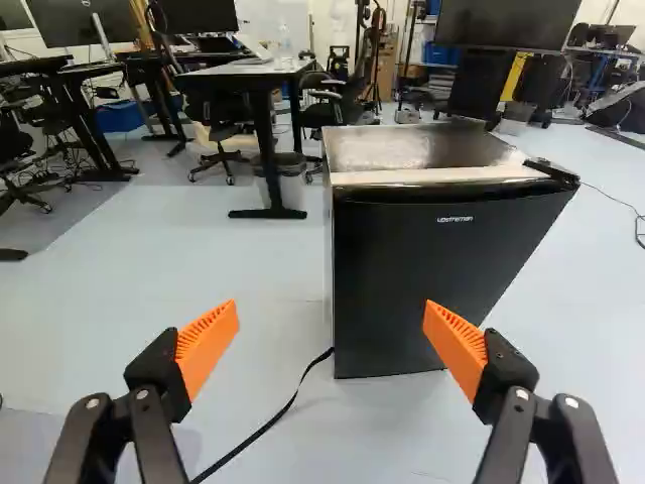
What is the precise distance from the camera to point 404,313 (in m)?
0.665

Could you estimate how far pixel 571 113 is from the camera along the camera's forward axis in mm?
4231

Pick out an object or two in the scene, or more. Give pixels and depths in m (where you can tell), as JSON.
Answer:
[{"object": "thin black cord", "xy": [278, 413]}, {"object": "big black screen", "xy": [509, 21], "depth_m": 2.303}, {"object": "white-topped table", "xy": [247, 68]}]

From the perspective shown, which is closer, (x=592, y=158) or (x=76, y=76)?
(x=76, y=76)

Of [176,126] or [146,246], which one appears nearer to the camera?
[146,246]

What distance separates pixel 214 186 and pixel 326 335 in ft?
5.504

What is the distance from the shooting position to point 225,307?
164 millimetres

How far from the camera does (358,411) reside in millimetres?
827

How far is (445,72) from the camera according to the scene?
154.76 inches

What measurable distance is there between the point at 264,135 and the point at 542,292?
65.51 inches

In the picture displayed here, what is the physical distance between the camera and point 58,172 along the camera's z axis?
220.6 cm

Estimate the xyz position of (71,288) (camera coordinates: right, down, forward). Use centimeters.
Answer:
(-131.1, 18.2, 117.0)

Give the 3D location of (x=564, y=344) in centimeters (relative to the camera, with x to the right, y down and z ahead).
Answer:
(103.6, 41.0, 105.2)

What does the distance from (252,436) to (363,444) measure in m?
0.354

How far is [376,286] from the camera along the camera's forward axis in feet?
1.896

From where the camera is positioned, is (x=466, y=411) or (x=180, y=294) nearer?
(x=466, y=411)

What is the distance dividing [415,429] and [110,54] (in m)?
2.746

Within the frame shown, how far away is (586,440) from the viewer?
0.083 m
